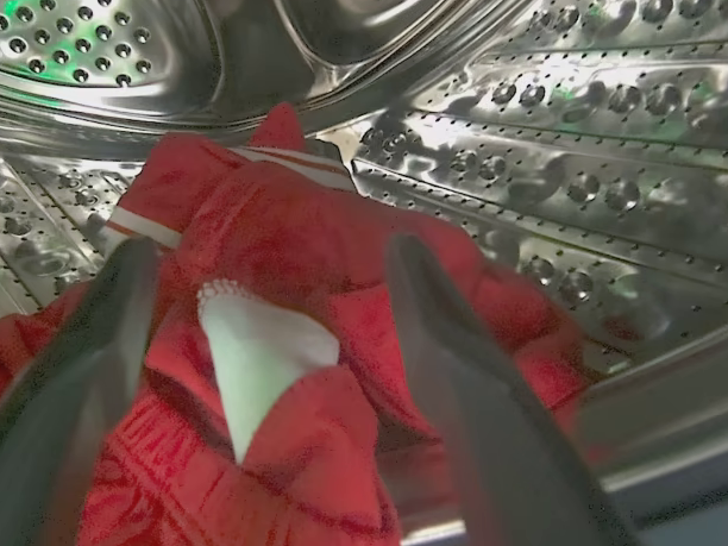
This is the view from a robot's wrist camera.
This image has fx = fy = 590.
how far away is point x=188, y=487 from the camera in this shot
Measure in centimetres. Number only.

13.1

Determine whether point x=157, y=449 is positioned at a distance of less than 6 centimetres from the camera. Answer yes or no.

No.

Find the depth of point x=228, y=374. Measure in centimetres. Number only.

13.8

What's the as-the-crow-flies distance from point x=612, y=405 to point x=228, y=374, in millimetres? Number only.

94

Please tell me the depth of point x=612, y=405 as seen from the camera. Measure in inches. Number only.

6.1

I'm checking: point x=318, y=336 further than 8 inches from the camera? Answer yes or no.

No.

